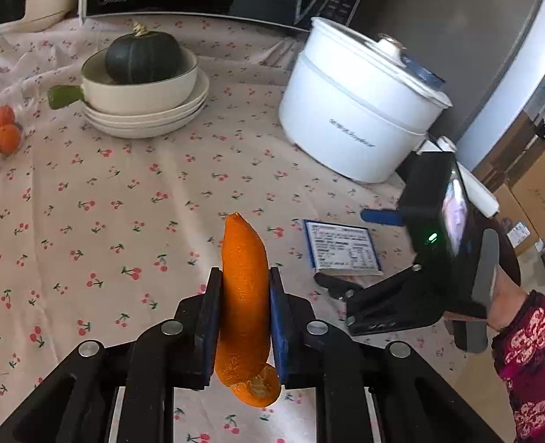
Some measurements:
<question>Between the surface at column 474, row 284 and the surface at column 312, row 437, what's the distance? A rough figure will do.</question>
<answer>169 millimetres</answer>
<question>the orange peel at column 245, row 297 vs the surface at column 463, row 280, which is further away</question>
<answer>the surface at column 463, row 280</answer>
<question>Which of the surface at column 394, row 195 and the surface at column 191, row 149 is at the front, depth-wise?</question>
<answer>the surface at column 191, row 149</answer>
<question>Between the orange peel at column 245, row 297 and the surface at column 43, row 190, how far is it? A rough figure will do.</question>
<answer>256 millimetres</answer>
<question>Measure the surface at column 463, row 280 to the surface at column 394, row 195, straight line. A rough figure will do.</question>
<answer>280 millimetres</answer>
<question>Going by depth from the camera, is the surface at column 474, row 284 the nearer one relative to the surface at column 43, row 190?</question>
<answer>yes</answer>
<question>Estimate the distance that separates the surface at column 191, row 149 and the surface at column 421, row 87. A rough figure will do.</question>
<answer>281 millimetres</answer>
